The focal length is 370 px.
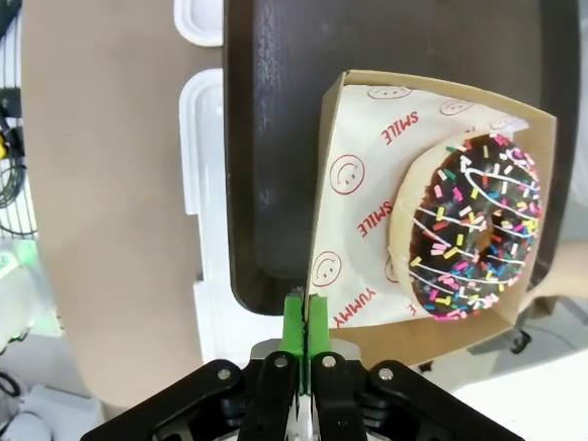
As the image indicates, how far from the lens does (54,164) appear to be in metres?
0.444

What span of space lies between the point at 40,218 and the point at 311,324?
0.511 m

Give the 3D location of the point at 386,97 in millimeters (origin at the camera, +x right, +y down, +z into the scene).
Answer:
(43, -57, 162)

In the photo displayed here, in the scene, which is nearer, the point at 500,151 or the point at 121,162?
the point at 500,151

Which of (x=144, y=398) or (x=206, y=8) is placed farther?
(x=144, y=398)

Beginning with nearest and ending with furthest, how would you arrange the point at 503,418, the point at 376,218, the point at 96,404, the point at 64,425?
the point at 376,218
the point at 503,418
the point at 64,425
the point at 96,404

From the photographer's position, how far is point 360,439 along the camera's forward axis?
7.7 centimetres

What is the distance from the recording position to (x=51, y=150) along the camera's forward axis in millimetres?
437

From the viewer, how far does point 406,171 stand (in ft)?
0.569

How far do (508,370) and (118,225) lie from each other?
0.840 m

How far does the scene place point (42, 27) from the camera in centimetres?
37.7

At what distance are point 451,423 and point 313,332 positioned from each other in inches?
2.53

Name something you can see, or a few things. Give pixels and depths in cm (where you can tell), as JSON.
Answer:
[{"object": "chocolate sprinkle donut", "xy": [473, 230], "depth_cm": 15.5}, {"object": "tray", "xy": [279, 120]}]

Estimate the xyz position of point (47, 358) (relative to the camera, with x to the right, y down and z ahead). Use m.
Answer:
(-1.334, 0.749, 1.581)

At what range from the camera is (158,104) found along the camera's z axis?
1.424 ft

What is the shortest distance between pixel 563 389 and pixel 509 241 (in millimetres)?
1001

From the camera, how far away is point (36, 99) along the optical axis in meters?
0.411

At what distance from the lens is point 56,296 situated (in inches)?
20.16
